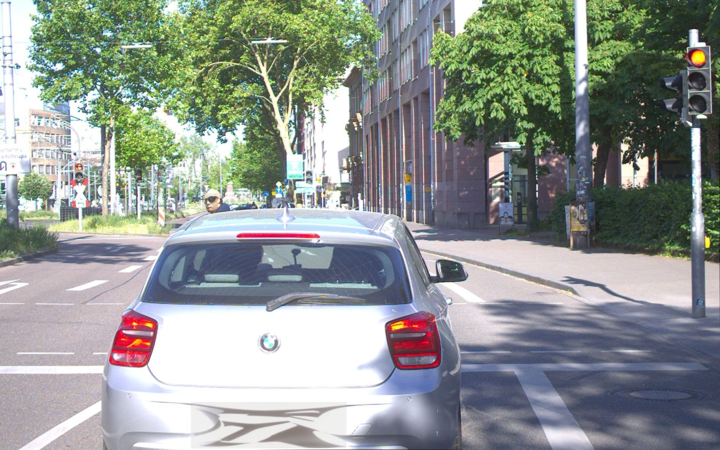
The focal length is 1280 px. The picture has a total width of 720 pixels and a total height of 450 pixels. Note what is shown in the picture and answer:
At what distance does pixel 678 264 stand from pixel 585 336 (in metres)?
12.2

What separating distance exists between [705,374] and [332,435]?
6.14m

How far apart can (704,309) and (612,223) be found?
1897 cm

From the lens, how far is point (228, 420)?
228 inches

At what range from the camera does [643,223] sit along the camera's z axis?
32.0m

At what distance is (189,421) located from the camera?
6.15 m

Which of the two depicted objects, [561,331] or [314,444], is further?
[561,331]

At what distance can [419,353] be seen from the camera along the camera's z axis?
592 centimetres

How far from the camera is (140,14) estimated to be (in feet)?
199

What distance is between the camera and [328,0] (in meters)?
75.9

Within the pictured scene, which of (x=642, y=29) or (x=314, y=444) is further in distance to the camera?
(x=642, y=29)

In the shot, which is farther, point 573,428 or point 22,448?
point 573,428

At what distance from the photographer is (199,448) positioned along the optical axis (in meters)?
5.72

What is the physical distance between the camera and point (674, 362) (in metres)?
12.0

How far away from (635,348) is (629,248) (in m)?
19.9

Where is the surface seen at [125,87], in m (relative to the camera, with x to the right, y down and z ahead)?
(-11.10, -6.29, 61.39)

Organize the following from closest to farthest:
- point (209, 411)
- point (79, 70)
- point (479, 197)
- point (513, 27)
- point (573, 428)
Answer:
point (209, 411), point (573, 428), point (513, 27), point (479, 197), point (79, 70)

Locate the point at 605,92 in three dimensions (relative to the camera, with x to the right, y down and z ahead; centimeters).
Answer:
(707, -364, 3666)

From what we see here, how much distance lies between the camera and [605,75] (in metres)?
36.7

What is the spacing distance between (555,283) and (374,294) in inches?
666

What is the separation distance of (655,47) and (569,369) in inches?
818

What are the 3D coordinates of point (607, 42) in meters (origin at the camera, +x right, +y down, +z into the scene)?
(7.28, -5.14, 37.40)

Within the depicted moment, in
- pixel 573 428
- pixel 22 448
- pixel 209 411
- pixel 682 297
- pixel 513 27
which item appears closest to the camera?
pixel 209 411
